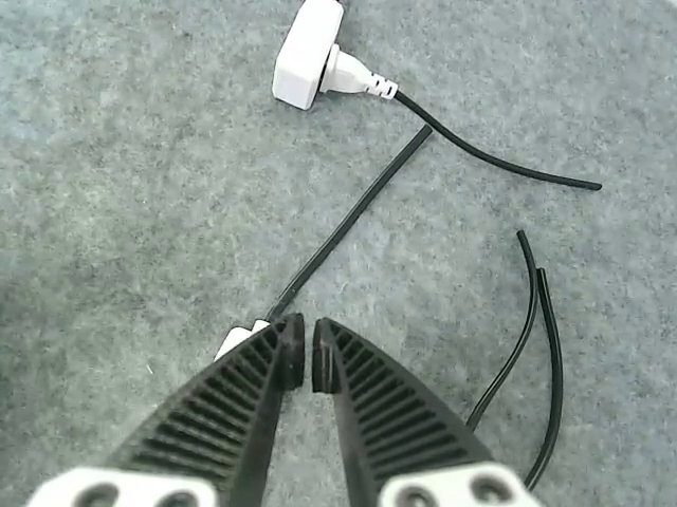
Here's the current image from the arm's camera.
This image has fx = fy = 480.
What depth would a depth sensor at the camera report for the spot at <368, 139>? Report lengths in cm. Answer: 25.0 cm
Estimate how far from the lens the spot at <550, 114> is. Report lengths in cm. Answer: 27.5 cm
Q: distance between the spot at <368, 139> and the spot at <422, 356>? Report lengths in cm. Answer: 11.4 cm
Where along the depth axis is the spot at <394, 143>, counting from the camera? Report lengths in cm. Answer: 25.3 cm
